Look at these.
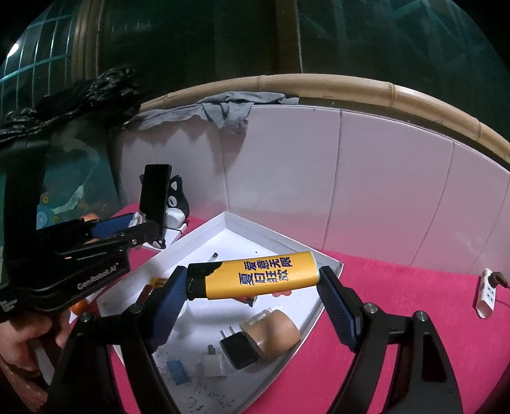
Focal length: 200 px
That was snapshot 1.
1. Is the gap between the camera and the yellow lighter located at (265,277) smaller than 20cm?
yes
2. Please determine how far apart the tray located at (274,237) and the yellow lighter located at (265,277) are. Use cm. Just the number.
23.8
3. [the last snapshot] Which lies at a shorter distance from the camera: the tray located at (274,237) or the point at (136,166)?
tray located at (274,237)
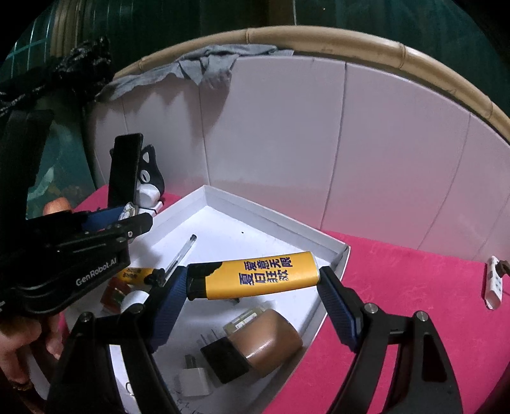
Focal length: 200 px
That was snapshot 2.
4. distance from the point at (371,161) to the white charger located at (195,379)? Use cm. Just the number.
30.9
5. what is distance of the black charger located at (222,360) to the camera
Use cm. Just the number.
14.1
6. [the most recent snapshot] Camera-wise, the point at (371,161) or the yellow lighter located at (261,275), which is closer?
yellow lighter located at (261,275)
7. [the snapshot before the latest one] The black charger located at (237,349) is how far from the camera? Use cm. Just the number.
19.0
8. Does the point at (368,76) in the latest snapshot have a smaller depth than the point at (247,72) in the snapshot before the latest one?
yes
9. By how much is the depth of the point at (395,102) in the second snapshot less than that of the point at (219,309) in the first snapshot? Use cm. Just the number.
9.8
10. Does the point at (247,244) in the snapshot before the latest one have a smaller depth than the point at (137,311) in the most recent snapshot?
no
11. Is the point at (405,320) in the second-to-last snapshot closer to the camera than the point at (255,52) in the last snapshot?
yes
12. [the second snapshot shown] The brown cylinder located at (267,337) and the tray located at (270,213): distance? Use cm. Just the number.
17.3
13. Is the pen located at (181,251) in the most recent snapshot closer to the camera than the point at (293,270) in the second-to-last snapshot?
no
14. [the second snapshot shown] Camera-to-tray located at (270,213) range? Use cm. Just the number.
27.5
